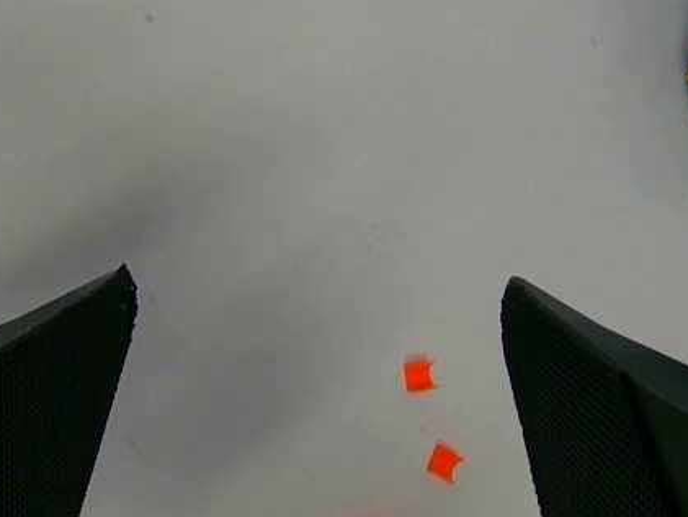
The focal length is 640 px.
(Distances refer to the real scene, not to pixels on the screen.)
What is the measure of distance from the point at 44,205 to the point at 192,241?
0.069 m

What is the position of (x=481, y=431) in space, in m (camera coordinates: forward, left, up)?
(0.397, -0.083, -0.104)

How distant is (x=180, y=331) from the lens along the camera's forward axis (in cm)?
30.9

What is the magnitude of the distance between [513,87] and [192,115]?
235 mm

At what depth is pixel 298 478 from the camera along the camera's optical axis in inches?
13.14

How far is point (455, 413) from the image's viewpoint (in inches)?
15.28

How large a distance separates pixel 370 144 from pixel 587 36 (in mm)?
234

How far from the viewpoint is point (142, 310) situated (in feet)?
0.988

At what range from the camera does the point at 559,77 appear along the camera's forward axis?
18.38 inches

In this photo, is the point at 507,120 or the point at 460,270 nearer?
the point at 460,270

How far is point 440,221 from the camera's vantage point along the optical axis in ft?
1.300

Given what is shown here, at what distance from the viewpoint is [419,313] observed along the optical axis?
382 mm

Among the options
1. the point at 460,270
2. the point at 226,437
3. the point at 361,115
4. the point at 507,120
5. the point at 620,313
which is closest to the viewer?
the point at 226,437

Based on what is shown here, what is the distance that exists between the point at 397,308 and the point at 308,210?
7.9cm

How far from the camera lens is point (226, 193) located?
0.327 metres

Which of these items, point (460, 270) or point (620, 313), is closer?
point (460, 270)

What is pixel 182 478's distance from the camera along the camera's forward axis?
0.304 m

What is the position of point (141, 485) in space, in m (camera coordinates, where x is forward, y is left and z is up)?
(0.294, 0.091, -0.102)

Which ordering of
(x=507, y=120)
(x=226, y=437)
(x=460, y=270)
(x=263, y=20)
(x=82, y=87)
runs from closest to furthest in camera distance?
(x=82, y=87), (x=226, y=437), (x=263, y=20), (x=460, y=270), (x=507, y=120)

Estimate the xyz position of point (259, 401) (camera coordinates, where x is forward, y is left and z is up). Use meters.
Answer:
(0.326, 0.043, -0.071)

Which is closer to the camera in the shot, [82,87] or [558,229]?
[82,87]

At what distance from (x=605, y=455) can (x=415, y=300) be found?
289mm
